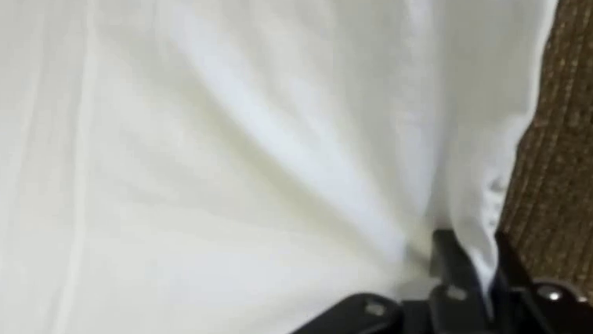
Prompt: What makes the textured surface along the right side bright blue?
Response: It isn't blue; it's brown.

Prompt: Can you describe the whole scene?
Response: White, softly creased fabric fills most of the view. Black gripper parts with visible screws are at the bottom right, where they meet the fabric's edge. A brown, textured surface shows along the right side.

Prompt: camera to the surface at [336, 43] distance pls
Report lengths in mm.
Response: 160

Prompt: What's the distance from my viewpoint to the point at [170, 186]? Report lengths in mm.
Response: 173

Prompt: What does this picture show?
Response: It is a close-up of white fabric with the dark jaws of a gripper at its lower edge.

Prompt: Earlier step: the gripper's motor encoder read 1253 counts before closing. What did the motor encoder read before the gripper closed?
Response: 1253 counts

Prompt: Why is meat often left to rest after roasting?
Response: Resting helps the meat keep its juices when it is cut.

